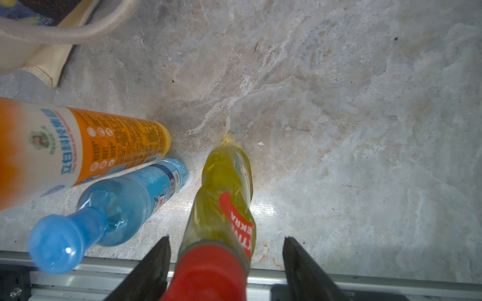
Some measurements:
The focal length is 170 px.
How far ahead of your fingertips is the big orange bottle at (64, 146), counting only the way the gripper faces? 2.2 centimeters
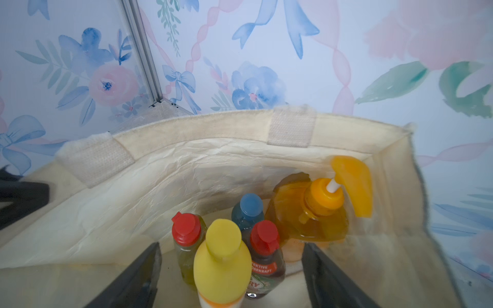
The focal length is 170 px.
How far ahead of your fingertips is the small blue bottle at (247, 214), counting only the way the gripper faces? 11.1 centimeters
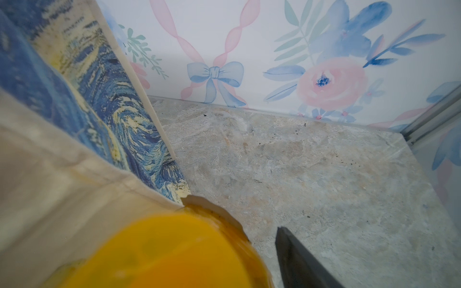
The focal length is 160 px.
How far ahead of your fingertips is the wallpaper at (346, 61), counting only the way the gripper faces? 30.5 centimeters
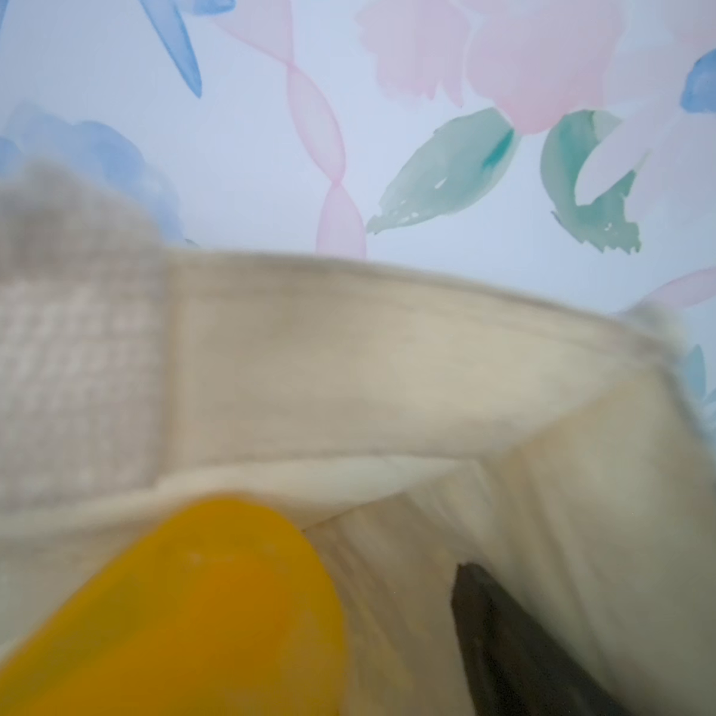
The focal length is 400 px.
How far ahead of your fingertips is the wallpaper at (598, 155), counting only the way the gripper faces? 17.9 centimeters
